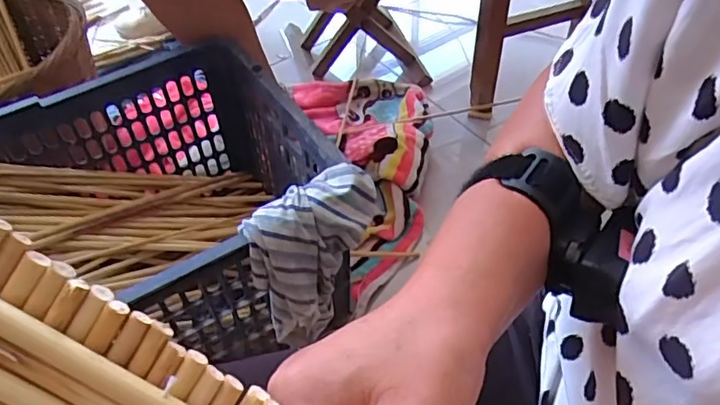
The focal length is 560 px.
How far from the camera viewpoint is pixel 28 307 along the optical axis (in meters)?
0.187

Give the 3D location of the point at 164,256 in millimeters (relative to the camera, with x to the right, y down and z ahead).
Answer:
(-235, 65, 674)

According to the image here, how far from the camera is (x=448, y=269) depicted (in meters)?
0.237

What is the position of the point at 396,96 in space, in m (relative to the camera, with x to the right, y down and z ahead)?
(0.068, -0.195, 1.037)

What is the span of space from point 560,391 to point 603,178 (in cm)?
13.5

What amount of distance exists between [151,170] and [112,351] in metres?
0.684

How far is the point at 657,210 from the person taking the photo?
0.787ft

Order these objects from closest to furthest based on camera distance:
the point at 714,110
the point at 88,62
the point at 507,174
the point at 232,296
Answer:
1. the point at 714,110
2. the point at 507,174
3. the point at 232,296
4. the point at 88,62

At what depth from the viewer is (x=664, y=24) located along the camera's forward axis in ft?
0.717

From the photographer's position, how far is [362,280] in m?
0.806

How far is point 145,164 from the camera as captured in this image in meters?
0.775

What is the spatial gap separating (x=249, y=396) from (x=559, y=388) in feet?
0.690

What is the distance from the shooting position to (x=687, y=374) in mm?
213

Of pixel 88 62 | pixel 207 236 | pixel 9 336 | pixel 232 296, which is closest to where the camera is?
pixel 9 336

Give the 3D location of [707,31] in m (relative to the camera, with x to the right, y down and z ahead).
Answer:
(0.126, -0.062, 0.204)

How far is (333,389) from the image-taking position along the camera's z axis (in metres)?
0.200

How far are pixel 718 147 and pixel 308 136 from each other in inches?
17.75

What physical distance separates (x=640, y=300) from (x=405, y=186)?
62.5 cm

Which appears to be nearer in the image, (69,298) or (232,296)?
(69,298)

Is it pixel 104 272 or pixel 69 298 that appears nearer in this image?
pixel 69 298

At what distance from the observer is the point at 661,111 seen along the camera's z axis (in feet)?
0.776

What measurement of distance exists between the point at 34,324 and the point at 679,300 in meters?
0.228

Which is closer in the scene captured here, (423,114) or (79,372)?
(79,372)
